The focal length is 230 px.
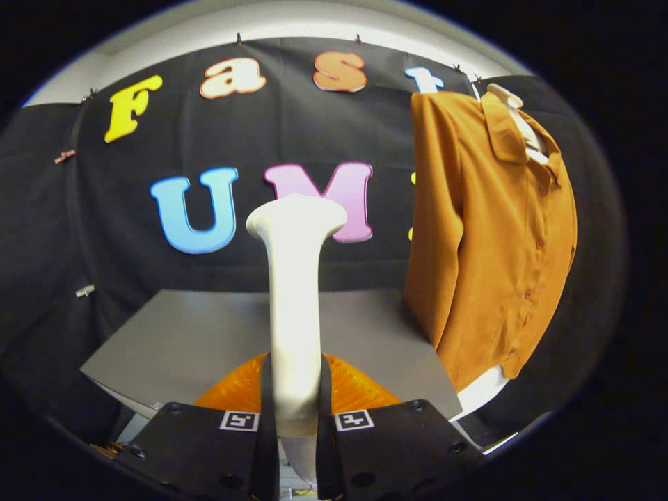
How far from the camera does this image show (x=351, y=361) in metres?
0.28

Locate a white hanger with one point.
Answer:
(509, 97)

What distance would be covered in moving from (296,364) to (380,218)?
762 millimetres

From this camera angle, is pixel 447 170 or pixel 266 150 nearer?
pixel 447 170

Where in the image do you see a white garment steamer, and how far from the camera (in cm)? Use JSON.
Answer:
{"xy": [294, 291], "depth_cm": 13.1}

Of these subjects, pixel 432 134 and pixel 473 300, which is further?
pixel 473 300

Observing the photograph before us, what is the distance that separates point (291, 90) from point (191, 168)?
0.47 meters

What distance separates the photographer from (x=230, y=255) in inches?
28.47

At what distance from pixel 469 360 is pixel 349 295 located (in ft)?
0.96

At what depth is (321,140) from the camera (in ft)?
2.26

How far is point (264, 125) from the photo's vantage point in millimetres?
624

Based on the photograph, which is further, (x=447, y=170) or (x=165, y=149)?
(x=165, y=149)

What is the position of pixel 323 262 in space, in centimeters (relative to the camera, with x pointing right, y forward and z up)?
(-3.6, 81.8, -5.0)

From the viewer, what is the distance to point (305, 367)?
0.356 feet

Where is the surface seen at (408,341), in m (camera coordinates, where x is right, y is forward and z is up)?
(0.118, 0.311, -0.155)

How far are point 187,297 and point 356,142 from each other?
2.450 feet

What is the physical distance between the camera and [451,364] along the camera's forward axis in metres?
0.29

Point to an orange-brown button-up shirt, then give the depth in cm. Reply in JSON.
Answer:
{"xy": [487, 236], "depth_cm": 26.1}

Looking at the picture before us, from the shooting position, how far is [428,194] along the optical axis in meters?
0.26

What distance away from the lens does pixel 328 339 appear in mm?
332
